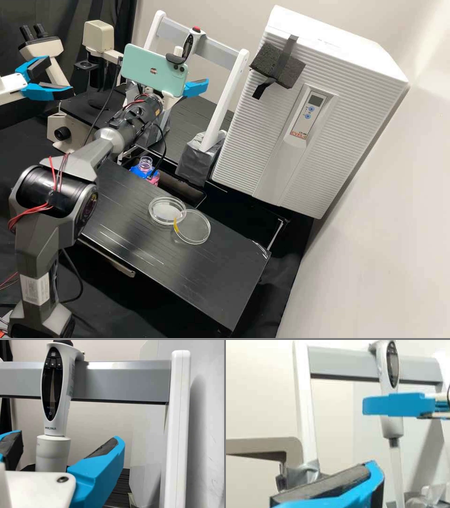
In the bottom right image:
### Where along the depth axis is the surface at 280,432, counting from the camera?
106 cm.

### what is distance of the surface at 245,365 to the camera
102 cm.

### I'd like the distance from the camera to the surface at 320,442.
110 cm.

### What is the distance between the surface at 245,365 and the surface at 364,352, measured point to point?
66 cm.

